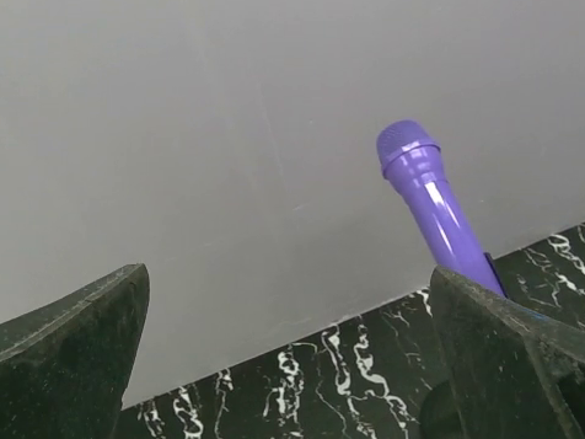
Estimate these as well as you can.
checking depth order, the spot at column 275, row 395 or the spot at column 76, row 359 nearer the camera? The spot at column 76, row 359.
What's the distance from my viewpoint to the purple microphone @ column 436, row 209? Approximately 35.4 cm.
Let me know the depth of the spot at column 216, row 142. Approximately 50.1 cm.
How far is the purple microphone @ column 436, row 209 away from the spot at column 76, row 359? Approximately 29.7 cm.
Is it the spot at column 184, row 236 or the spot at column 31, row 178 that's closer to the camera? The spot at column 31, row 178.
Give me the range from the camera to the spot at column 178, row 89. Approximately 45.7 cm.
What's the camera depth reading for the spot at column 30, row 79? Approximately 41.4 cm.
